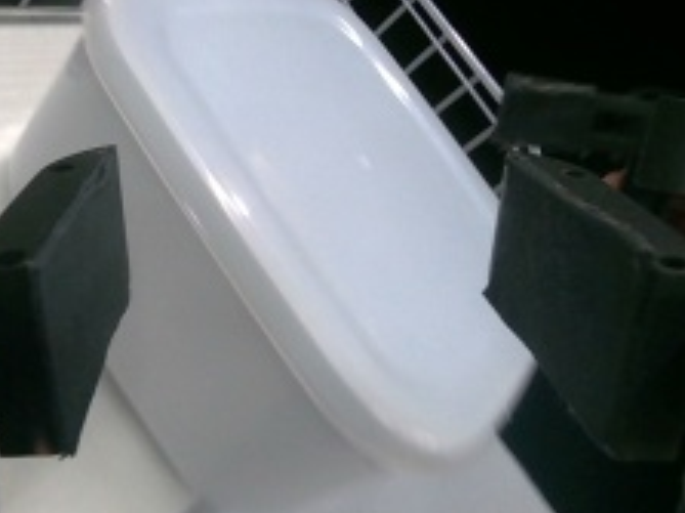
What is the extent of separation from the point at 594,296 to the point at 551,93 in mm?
161

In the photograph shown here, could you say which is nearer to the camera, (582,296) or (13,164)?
(582,296)

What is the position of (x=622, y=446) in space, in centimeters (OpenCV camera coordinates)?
(3.5, 2.4, 9.0)

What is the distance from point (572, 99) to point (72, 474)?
286mm

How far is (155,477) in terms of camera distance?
1.205 feet

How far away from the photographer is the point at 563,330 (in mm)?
100

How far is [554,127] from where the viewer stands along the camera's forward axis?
9.46 inches

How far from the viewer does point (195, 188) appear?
0.889 feet

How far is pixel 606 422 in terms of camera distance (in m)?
0.090

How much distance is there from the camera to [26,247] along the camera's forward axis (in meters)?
0.079

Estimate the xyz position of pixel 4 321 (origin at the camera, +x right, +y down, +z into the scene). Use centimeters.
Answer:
(-4.0, 0.8, 7.6)

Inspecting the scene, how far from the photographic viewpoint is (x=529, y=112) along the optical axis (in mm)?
238

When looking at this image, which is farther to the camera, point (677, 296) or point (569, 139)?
point (569, 139)

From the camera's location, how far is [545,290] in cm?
10.5

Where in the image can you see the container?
[293,216]

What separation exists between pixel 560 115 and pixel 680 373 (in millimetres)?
169

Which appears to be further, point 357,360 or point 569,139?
point 357,360

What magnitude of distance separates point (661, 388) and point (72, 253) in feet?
0.253
